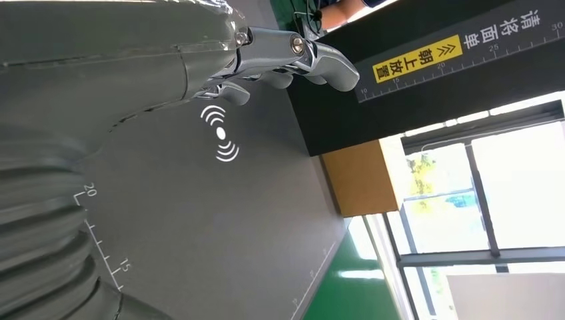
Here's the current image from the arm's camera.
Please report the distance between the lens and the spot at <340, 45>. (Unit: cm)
26.9 centimetres
